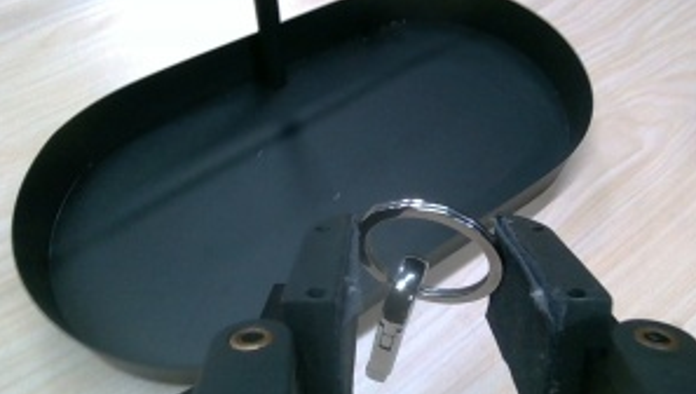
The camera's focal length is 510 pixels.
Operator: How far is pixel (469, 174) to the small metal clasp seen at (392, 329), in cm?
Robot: 17.2 cm
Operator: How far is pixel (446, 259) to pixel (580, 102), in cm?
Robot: 12.6 cm
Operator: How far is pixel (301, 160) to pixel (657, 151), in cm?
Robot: 20.8 cm
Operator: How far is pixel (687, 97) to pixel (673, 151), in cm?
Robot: 5.1 cm
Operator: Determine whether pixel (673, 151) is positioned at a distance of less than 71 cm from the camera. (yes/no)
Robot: yes
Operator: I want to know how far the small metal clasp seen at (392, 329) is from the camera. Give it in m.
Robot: 0.117 m
